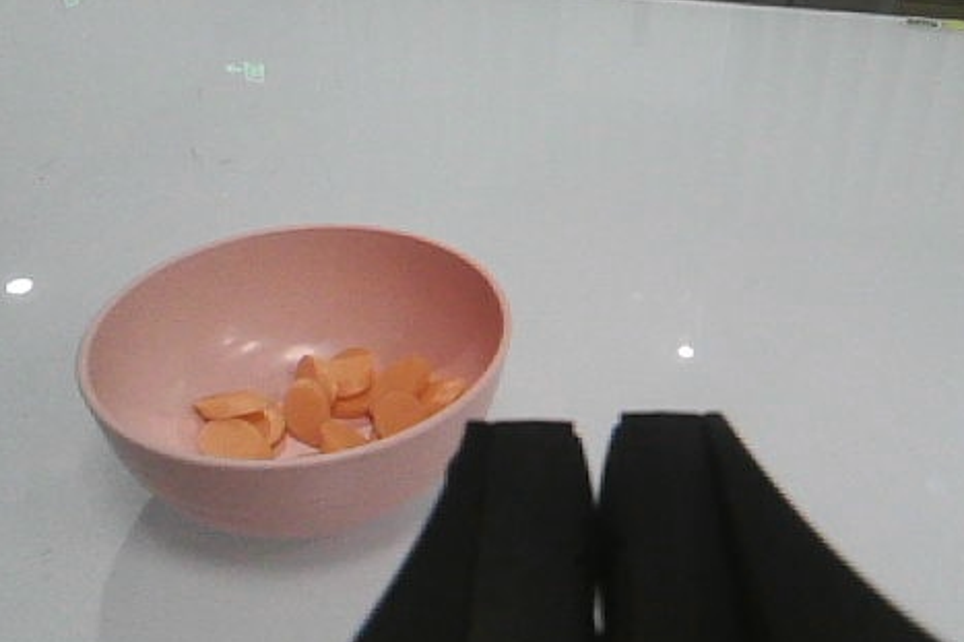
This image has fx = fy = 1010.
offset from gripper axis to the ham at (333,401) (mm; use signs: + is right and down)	[-91, 121]
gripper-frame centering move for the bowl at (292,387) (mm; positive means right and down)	[-106, 117]
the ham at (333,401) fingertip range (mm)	269
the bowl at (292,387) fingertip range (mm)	275
